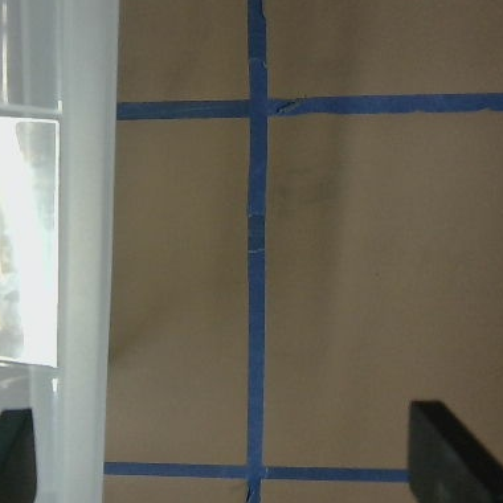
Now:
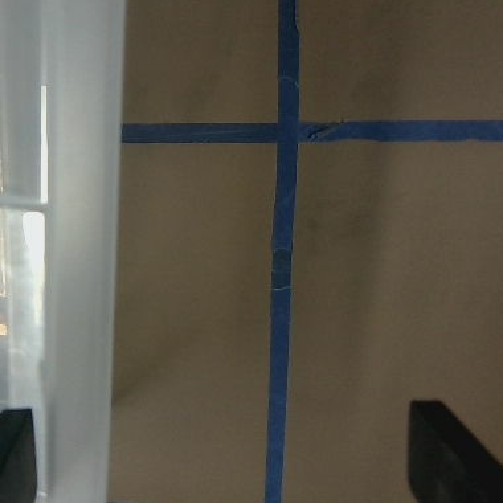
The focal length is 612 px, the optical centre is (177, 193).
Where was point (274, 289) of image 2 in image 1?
[250, 251]
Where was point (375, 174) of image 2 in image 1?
[336, 143]
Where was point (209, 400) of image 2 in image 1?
[194, 358]
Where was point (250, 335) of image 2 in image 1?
[230, 295]
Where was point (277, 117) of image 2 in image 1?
[248, 94]
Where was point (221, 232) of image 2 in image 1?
[202, 200]
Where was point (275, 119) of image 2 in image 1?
[247, 96]
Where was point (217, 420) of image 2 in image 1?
[202, 377]
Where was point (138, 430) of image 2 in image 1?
[129, 390]
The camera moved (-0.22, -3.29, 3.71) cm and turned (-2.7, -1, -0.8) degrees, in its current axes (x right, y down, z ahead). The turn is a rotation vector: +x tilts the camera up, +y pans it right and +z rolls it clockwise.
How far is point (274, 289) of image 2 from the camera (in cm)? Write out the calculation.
Same point in image 1: (250, 251)
Lens distortion: small
Without the rotation = (250, 251) rotated by (2.7, 1, 0.8) degrees = (260, 223)
Shift in y = 223 - 289 = -66 px
Pixels from centre = 223 - 193 = 30 px
Depth = (focal length · move down - pixels from centre · move ahead) / shift = (612 · (-3.29) - 30 · 3.71) / (-66) = (-2013.48 - 111.3) / (-66) = -2124.78 / (-66) = 32.2 cm
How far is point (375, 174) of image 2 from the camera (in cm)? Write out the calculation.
Same point in image 1: (336, 143)
Lens distortion: small
Without the rotation = (336, 143) rotated by (2.7, 1, 0.8) degrees = (349, 116)
Shift in y = 116 - 174 = -58 px
Pixels from centre = 116 - 193 = -77 px
Depth = (focal length · move down - pixels from centre · move ahead) / shift = (612 · (-3.29) - (-77) · 3.71) / (-58) = (-2013.48 - (-285.67)) / (-58) = -1727.81 / (-58) = 29.8 cm
